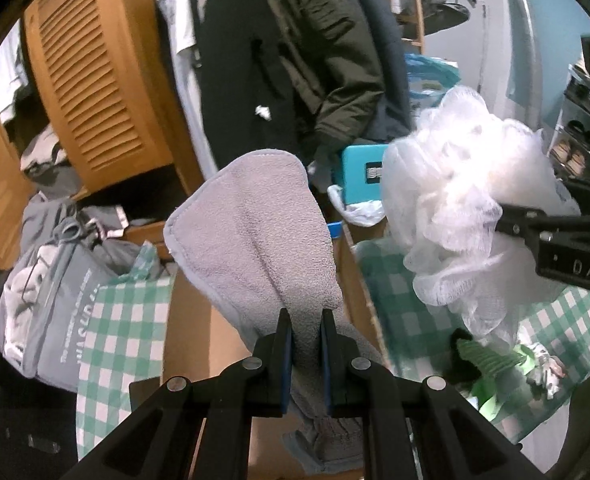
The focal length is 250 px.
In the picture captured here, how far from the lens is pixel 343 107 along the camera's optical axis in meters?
0.46

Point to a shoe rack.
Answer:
(586, 141)

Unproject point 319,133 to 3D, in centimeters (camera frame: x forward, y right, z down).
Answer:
(52.2, 5.4, -24.2)

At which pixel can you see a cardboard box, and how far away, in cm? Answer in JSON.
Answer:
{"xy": [192, 335], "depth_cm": 29.3}

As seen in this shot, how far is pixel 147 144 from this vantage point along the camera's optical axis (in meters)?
0.56

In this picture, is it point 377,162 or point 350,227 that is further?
point 350,227

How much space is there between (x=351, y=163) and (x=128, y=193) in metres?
0.88

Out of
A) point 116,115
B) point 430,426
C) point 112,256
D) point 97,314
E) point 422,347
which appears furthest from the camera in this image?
point 112,256

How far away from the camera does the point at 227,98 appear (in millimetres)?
456

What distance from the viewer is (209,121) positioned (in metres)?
0.48

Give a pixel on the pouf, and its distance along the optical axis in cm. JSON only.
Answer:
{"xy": [458, 190], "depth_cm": 11.0}

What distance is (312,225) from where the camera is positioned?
14.5 cm

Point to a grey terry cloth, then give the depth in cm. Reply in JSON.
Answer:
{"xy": [256, 230], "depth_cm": 14.5}

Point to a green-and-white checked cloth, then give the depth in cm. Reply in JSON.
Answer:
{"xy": [120, 327], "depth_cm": 36.7}

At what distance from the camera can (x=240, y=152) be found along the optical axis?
527 mm

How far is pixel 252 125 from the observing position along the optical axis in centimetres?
50.6

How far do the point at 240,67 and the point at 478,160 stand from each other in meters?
0.49

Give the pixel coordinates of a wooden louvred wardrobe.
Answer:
(95, 81)

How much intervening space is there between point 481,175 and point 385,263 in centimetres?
28.0

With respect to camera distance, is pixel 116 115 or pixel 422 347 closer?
pixel 422 347

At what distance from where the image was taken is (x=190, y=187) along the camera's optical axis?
2.319 feet

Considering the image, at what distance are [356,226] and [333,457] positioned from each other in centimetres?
59.8

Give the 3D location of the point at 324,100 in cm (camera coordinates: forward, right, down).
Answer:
(53.8, 6.9, -34.6)
